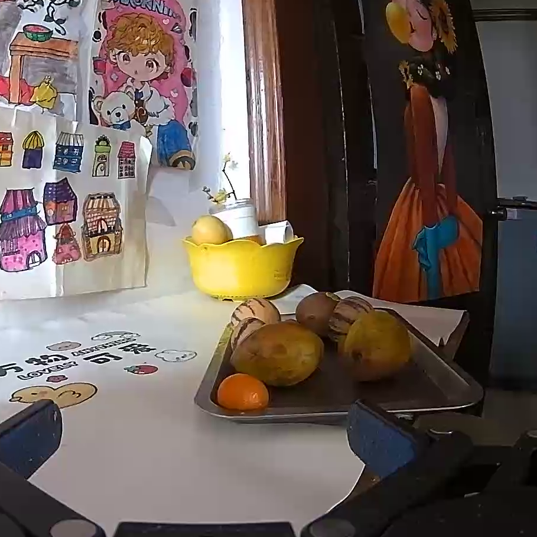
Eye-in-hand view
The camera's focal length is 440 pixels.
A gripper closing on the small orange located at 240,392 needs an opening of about 3.3 cm.
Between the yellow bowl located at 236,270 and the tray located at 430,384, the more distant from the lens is the yellow bowl.
